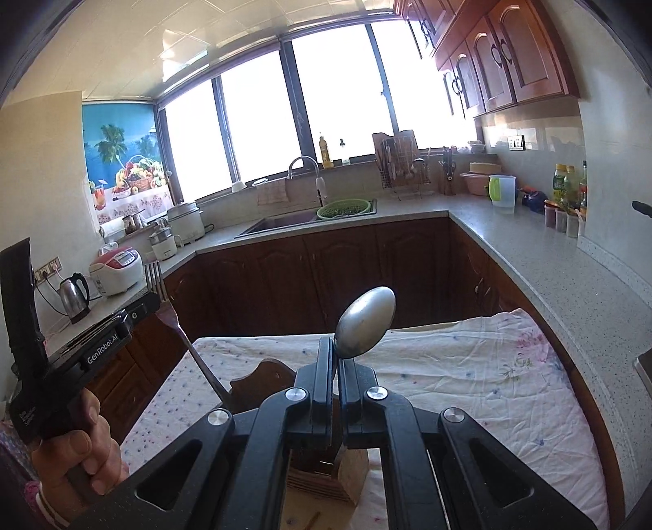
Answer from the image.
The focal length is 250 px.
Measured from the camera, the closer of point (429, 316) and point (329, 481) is point (329, 481).
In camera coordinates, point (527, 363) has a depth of 305 millimeters.
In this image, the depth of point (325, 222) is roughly 1211 millimeters.
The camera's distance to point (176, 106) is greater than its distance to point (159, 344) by 559 millimeters.
